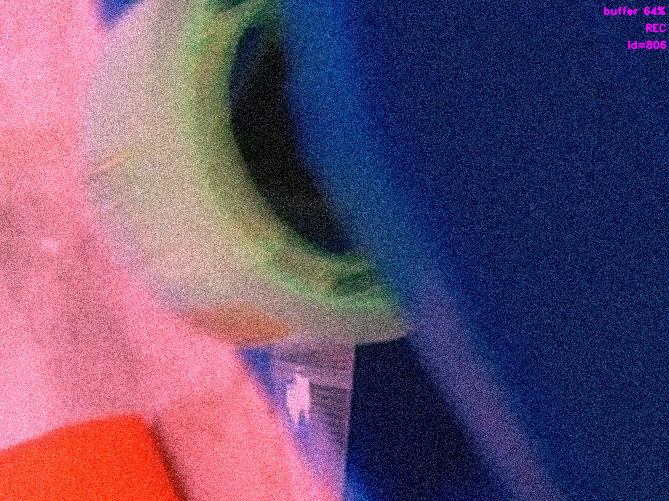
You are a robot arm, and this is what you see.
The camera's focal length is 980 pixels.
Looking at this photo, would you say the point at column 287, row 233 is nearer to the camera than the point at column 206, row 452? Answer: yes
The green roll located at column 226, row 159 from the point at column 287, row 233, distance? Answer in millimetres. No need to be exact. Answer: 8
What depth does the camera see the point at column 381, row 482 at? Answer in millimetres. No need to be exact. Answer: 115
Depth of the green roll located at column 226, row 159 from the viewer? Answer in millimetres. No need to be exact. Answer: 84
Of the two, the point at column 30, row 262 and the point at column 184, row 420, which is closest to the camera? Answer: point at column 184, row 420
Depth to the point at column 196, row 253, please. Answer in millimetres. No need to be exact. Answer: 86
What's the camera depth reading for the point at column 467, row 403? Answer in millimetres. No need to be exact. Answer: 86
